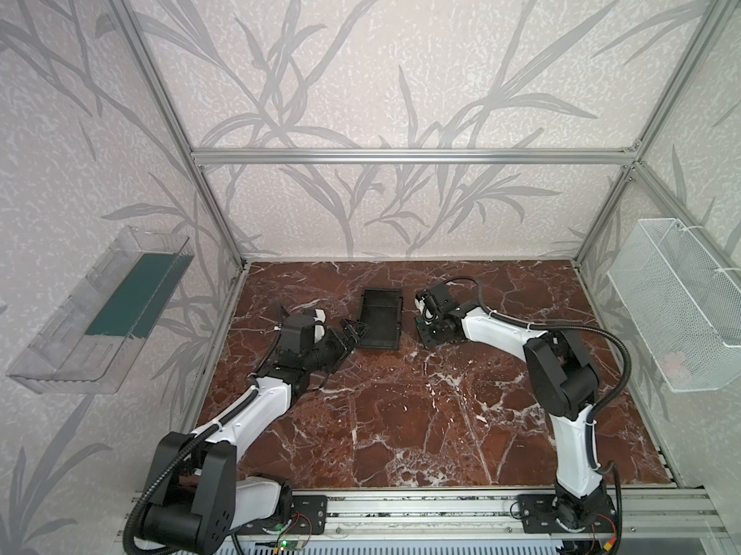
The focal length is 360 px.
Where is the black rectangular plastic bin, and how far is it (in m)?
(364, 333), 0.817 m
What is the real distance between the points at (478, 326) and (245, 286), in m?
0.80
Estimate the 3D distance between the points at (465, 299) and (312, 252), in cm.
55.4
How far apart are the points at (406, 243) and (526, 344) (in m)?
0.74
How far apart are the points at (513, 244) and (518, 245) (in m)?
0.02
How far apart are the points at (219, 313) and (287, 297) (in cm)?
23.1
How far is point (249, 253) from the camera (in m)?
1.25
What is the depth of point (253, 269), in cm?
122.2
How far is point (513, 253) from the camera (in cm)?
127.7
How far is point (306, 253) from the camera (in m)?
1.26
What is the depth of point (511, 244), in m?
1.24
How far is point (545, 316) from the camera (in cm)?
109.1
